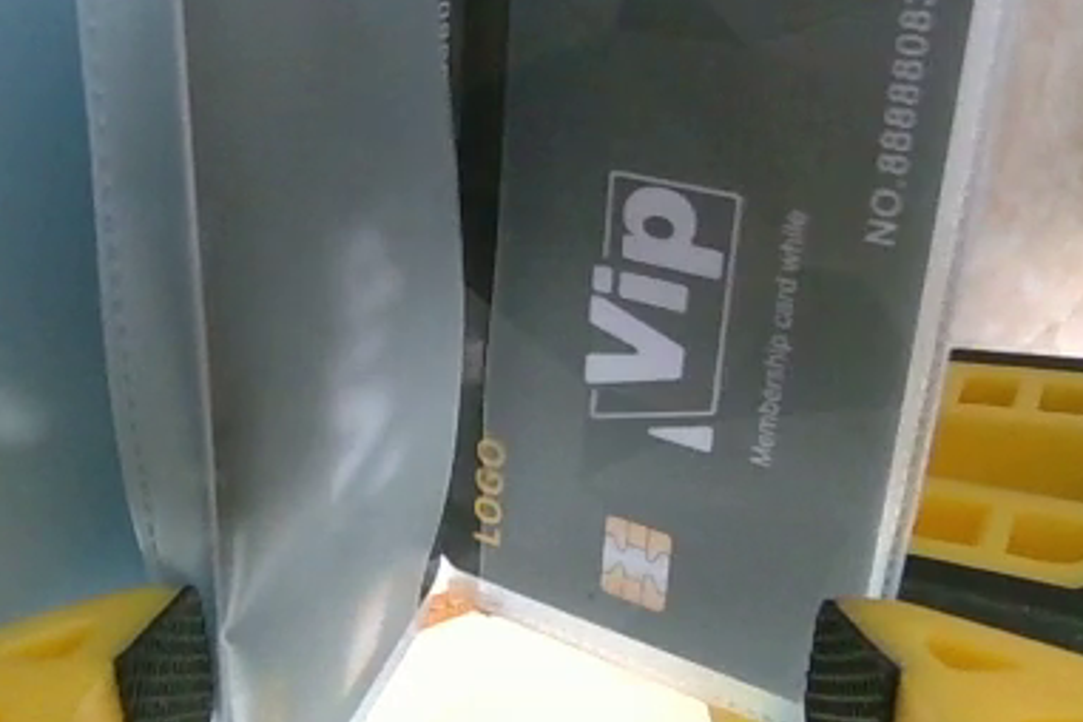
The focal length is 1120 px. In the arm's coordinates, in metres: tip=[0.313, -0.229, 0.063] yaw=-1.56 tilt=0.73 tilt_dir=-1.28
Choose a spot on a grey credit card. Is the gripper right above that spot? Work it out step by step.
Grey credit card: pixel (706, 100)
Going straight down, the gripper lands at: (346, 529)
Offset right in the picture ≈ 0.033 m
Offset up in the picture ≈ 0.042 m
Picture right, in the arm's axes = (cos(yaw), sin(yaw)) = (cos(-1.56), sin(-1.56)) = (0.011, -1.000)
Picture up, in the arm's axes = (-sin(yaw), cos(yaw)) = (1.000, 0.011)
Move = offset right × picture right + offset up × picture up = 0.033 × (0.011, -1.000) + 0.042 × (1.000, 0.011) = (0.042, -0.033) m
New position = tip + move = (0.313, -0.229) + (0.042, -0.033) = (0.355, -0.262) m
Distance to move = √(0.042² + (-0.033)²) = 0.053 m
Lined up (within 0.02 m)? 0.053 ≥ 0.02, so no
